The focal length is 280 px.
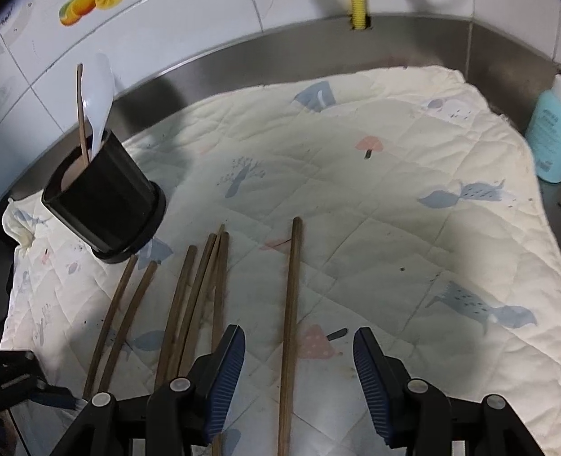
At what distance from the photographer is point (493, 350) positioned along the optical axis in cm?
13.2

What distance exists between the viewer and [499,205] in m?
0.19

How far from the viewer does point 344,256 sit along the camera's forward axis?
204mm

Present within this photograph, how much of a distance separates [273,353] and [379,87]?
12.67 inches

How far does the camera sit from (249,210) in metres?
0.26

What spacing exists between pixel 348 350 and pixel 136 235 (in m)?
0.23

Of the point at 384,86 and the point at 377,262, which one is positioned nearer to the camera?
the point at 377,262

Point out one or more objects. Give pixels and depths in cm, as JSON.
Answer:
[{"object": "black utensil holder", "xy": [105, 200], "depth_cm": 22.2}]

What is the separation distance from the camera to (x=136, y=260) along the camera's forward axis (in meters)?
0.26

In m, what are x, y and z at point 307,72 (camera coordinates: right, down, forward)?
(0.032, -0.205, 0.320)

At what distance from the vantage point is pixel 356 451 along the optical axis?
122mm

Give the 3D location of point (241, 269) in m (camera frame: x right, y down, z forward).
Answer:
(-0.032, 0.034, 0.222)

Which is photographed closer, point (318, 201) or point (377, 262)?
point (377, 262)

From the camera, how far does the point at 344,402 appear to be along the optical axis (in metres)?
0.14

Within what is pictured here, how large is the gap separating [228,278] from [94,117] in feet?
0.73

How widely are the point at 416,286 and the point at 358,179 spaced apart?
0.11 meters

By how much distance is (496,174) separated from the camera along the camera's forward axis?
0.20m

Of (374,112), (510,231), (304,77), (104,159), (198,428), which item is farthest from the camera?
(304,77)
